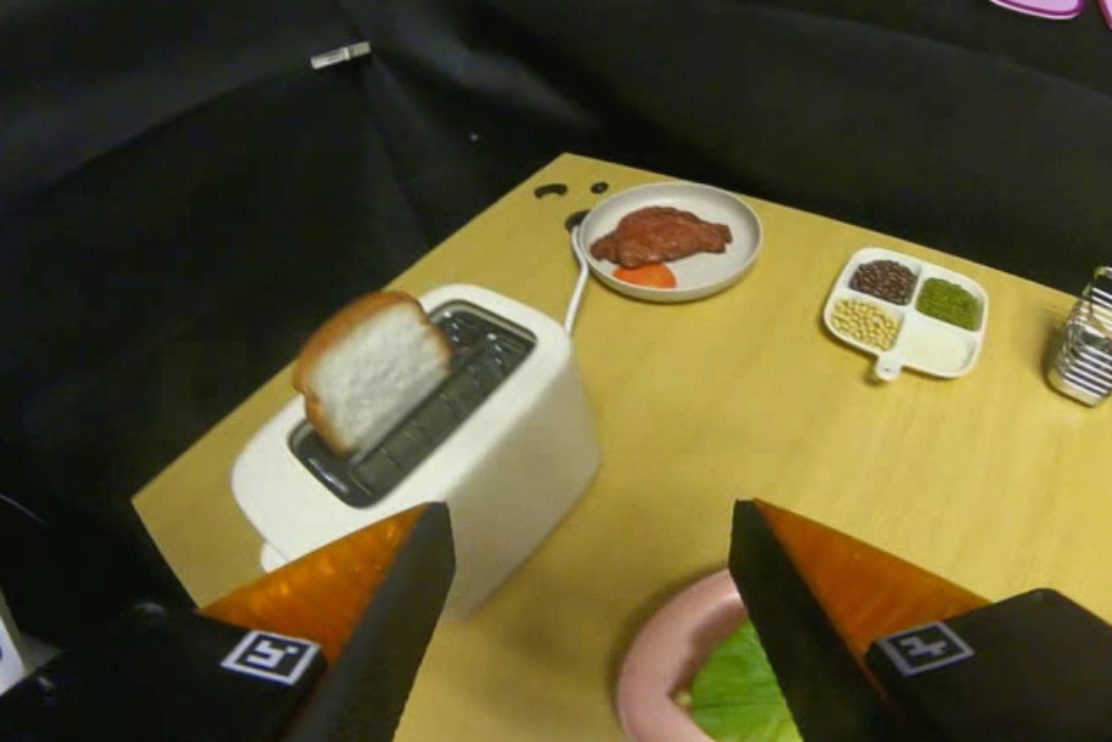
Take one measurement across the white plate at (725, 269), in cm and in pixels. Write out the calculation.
Actual size ~ 21.4 cm
Edges: (573, 242), (760, 242)
Size in the image = 760 - 573 = 187 px
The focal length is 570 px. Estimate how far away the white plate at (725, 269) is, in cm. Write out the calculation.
Distance = focal length * actual size / size in the image = 570 * 21.4 / 187 = 65.2 cm
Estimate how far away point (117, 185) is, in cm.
59.5
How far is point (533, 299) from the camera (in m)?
0.61
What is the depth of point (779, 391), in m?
0.48
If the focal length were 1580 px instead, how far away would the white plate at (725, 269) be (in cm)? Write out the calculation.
Distance = focal length * actual size / size in the image = 1580 * 21.4 / 187 = 180.8 cm
